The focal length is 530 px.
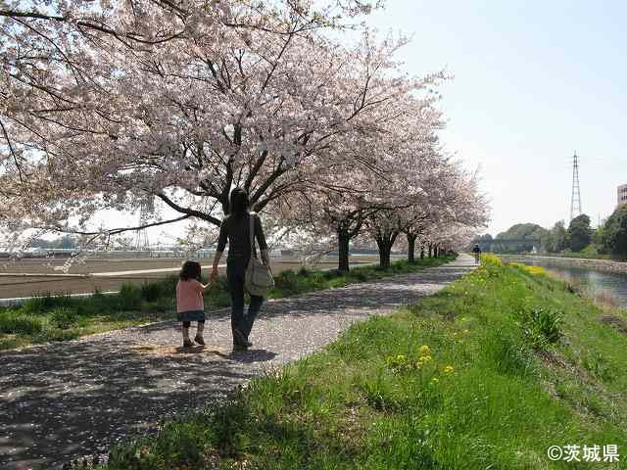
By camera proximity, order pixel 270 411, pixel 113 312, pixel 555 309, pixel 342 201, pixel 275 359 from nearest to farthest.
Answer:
pixel 270 411 → pixel 275 359 → pixel 113 312 → pixel 555 309 → pixel 342 201

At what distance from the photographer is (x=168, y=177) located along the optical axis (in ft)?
43.1

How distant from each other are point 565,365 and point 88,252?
43.6ft

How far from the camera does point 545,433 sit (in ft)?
16.4

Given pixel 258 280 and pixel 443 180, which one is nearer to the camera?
pixel 258 280

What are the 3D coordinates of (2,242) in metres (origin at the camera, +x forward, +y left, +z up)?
(15.38, 9.07, -0.21)

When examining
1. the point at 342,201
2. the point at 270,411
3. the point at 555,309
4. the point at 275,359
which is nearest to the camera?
the point at 270,411

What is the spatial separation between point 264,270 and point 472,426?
9.98ft

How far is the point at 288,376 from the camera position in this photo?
475 cm

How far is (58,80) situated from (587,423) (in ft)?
35.1

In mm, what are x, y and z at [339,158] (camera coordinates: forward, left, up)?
(16594, -817, 2420)

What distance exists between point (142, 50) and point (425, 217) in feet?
88.4

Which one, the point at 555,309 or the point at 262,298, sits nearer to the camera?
the point at 262,298

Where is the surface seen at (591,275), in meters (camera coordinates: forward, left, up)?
(57.72, -30.40, -4.45)

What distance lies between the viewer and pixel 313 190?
1944 cm

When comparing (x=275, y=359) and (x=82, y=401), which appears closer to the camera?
(x=82, y=401)

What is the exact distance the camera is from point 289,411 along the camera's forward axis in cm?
422

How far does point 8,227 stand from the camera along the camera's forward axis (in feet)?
49.9

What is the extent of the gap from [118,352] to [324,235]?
71.5ft

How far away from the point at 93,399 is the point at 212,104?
420 inches

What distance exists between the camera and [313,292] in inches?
670

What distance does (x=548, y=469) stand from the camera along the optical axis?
159 inches

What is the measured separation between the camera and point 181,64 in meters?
13.3
